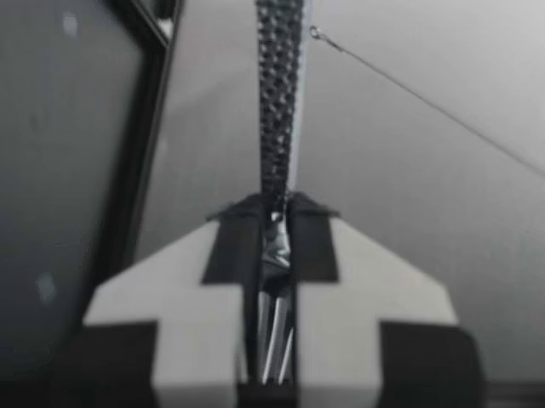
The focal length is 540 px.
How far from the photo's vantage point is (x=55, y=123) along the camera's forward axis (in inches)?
20.53

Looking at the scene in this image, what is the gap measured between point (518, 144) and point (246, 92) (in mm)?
324

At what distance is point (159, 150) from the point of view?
0.687 m

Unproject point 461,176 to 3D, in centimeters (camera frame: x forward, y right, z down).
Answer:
(54.2, 19.1, -3.6)

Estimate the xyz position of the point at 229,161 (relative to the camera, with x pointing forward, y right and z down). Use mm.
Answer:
(648, -48, -61)

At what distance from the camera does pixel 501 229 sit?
20.13 inches

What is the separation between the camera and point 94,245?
1.893ft

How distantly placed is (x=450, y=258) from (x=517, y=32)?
26.5 centimetres

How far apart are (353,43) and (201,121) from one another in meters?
0.210

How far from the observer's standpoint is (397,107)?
597 millimetres

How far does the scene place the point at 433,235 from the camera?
0.529 metres

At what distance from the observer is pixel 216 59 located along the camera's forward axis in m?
0.726

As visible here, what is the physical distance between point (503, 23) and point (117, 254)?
49.9cm

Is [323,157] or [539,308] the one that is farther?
[323,157]

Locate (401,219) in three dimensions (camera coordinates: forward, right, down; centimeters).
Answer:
(54.4, 13.2, 0.8)

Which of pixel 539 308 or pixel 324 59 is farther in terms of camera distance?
pixel 324 59

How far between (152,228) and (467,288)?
355 millimetres

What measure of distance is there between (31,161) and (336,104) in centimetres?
33.4

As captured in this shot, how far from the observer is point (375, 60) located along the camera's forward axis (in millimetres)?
632

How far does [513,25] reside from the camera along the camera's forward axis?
588 millimetres

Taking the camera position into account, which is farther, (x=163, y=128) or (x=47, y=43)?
(x=163, y=128)
